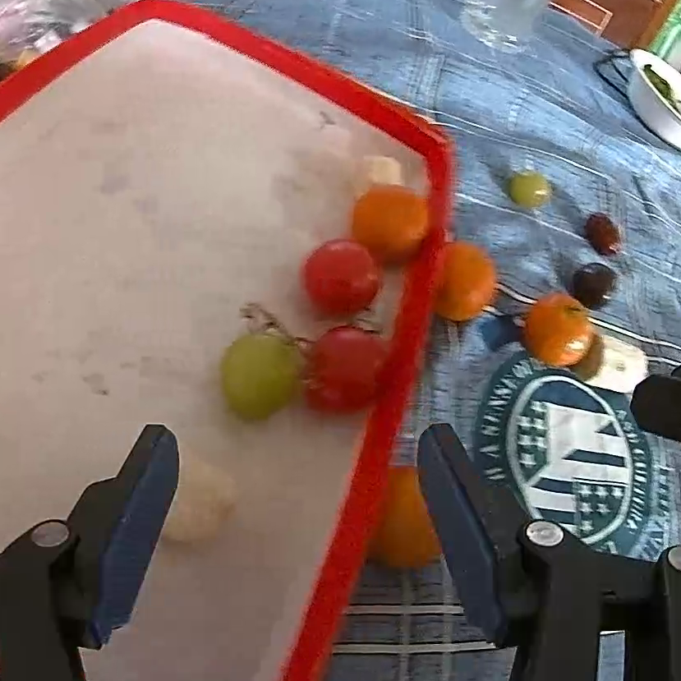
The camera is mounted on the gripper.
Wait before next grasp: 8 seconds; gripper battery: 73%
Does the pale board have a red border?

Yes, a red border runs along its edge.

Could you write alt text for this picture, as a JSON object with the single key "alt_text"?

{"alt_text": "A gripper with open jaws above a red-edged white surface holding small round red, green and orange fruits, with more fruit on a blue patterned cloth beside it."}

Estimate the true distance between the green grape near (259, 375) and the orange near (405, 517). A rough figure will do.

0.07 m

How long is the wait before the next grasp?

8 seconds

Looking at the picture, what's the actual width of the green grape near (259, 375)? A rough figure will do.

0.03 m

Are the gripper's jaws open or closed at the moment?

Open

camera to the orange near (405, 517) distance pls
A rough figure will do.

0.15 m

